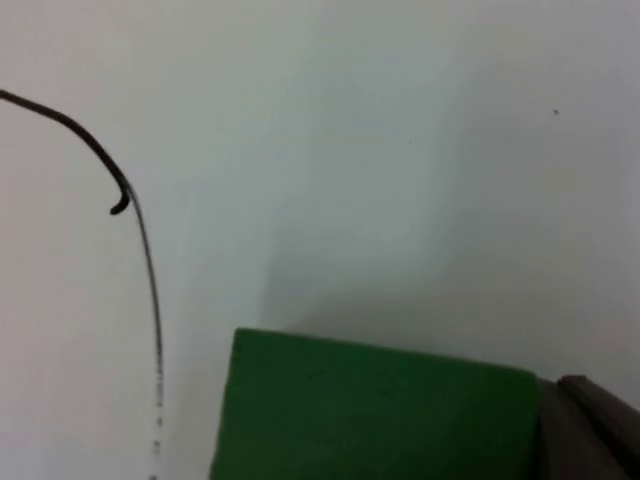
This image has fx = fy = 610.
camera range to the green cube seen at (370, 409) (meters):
0.10
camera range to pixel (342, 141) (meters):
0.16
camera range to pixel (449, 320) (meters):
0.15
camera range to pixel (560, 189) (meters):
0.16
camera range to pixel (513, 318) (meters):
0.15
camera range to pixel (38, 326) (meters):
0.16
